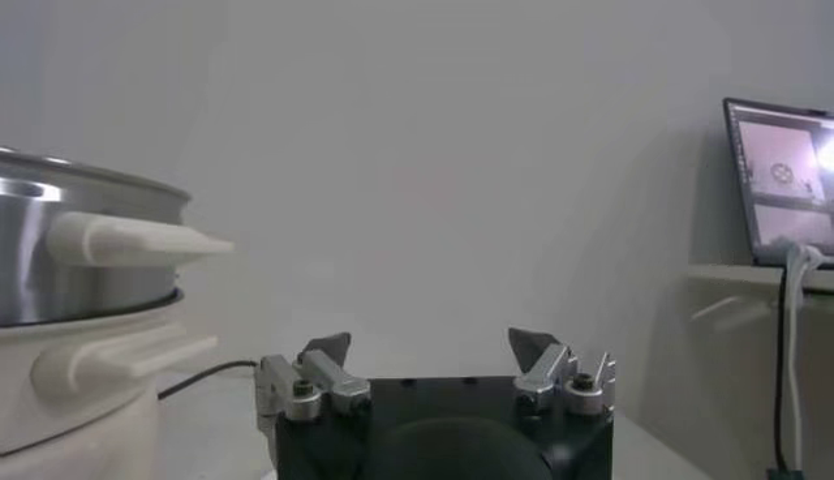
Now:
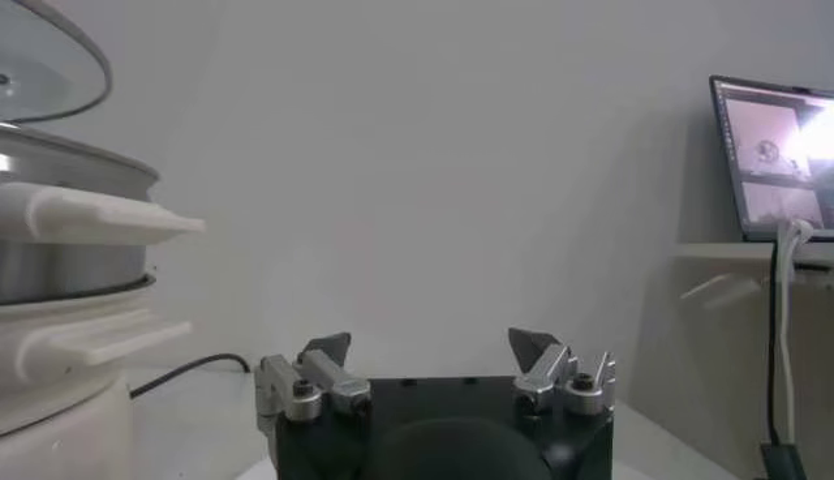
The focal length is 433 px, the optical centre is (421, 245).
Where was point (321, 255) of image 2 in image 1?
[336, 266]
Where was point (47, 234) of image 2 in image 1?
[99, 259]
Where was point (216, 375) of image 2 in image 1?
[234, 380]
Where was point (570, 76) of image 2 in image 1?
[583, 96]
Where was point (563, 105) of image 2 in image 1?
[576, 124]
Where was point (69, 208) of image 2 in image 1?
[118, 236]
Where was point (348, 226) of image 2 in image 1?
[363, 239]
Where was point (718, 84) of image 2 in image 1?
[732, 106]
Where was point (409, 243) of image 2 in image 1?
[422, 257]
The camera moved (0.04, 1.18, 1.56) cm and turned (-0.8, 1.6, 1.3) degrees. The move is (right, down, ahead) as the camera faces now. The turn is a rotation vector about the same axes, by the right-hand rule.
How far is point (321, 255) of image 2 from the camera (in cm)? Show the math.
Match in image 1: (336, 266)
Lens distortion: small
Corrected for the turn = (336, 266) rotated by (0.8, -1.6, -1.3) degrees = (324, 262)
Parallax in y = 262 - 255 = 7 px, too small to triangulate
Estimated depth ~ 59.0 cm
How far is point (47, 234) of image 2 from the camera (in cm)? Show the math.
Match in image 1: (99, 259)
Lens distortion: small
Corrected for the turn = (99, 259) rotated by (0.8, -1.6, -1.3) degrees = (80, 261)
Parallax in x = 80 - 47 = 33 px
Pixels from centre = 80 - 421 = -341 px
Depth = (focal length * move right - pixels from centre * move ahead) / parallax = (433 * 0.04 - (-341) * 1.56) / 33 = (17.32 - (-531.96)) / 33 = 549.28 / 33 = 16.6 cm
